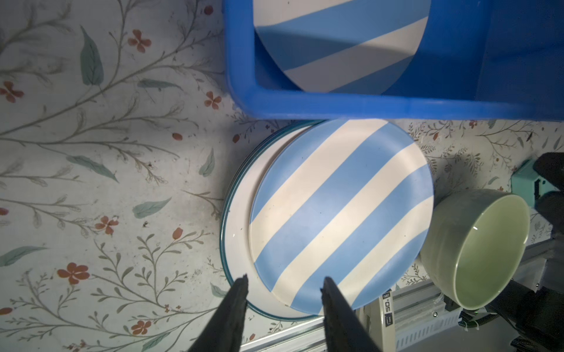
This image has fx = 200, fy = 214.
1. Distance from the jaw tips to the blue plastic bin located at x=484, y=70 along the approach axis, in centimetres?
23.6 centimetres.
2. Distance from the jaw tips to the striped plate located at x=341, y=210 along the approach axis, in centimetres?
10.4 centimetres.
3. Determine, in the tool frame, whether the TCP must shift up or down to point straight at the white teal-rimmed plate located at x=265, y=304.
Down.
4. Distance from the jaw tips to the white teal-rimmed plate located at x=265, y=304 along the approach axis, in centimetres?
6.1 centimetres.
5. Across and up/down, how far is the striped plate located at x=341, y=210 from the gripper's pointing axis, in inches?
2.5 inches to the right; 1.3 inches down.
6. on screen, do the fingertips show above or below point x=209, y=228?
Below.
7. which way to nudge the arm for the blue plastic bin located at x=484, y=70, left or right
Right.
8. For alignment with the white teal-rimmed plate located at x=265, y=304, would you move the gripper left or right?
Left.
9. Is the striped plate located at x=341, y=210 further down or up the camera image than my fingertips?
Up.
